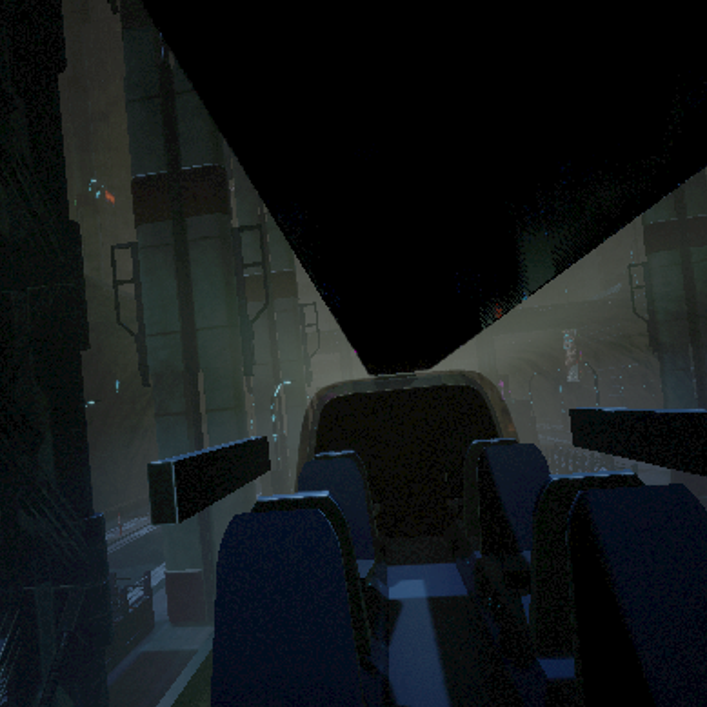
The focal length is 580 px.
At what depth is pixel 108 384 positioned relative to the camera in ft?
111

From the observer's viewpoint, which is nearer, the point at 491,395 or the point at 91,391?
the point at 91,391

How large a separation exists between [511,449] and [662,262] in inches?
860

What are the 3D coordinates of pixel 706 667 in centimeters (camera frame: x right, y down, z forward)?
(106, 96, 183)

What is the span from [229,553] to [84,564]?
4.19 m

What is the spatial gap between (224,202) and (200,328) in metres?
2.89

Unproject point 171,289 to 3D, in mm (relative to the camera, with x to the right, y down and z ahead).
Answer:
(-4160, -1420, 12926)

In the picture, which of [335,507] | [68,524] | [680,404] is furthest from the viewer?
[680,404]

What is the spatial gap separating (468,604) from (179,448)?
9.74 metres

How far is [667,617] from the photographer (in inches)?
73.8

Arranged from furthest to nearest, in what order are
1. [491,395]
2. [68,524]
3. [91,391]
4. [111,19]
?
[111,19] → [491,395] → [91,391] → [68,524]

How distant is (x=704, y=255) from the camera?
2283 cm

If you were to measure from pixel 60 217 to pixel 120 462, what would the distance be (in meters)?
31.2

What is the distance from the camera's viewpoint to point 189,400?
13.1m

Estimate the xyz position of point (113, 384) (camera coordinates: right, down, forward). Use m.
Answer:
(-14.90, 1.93, 34.51)

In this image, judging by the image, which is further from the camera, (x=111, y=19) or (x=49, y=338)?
(x=111, y=19)

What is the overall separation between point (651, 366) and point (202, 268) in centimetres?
4981

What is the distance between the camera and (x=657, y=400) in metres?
51.2

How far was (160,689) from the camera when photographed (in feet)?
30.7

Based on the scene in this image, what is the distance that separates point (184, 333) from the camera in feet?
41.6

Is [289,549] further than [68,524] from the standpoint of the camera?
No

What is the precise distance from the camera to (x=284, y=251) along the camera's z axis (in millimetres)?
23647

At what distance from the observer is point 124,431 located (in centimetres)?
3473
